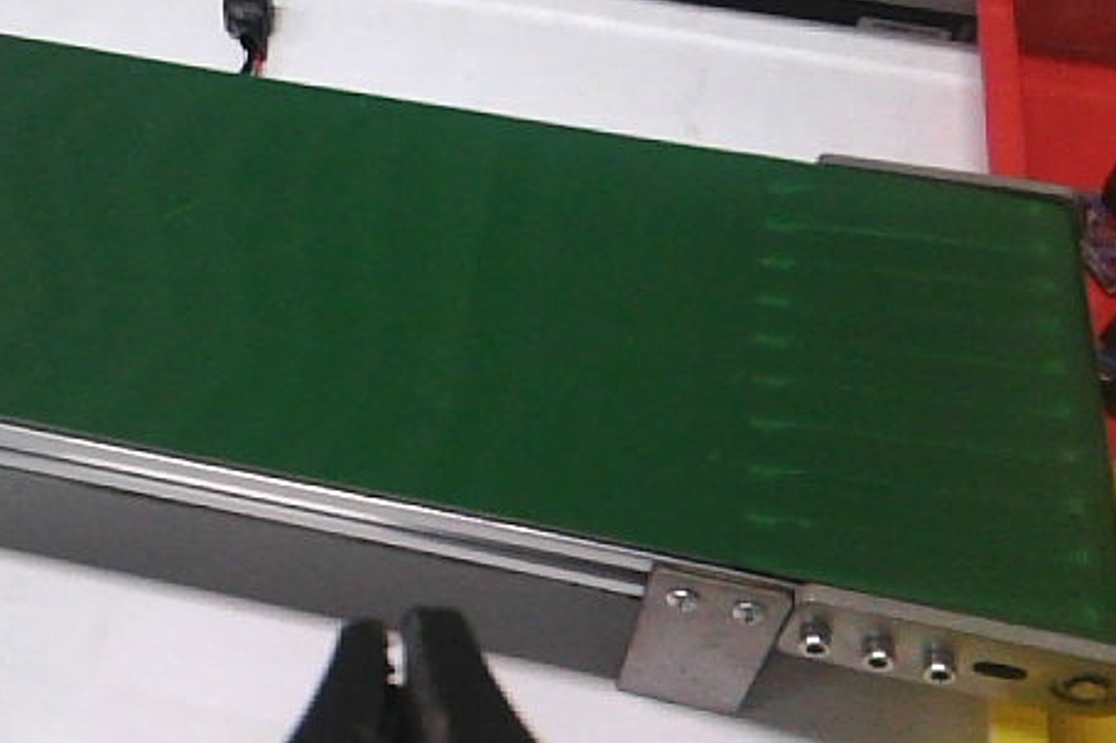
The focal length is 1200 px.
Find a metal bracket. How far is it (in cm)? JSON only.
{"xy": [710, 624], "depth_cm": 29.9}
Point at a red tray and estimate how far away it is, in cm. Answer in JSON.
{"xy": [1080, 40], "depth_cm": 49.8}
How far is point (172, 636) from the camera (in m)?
0.353
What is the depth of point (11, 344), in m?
0.330
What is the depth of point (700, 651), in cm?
31.1
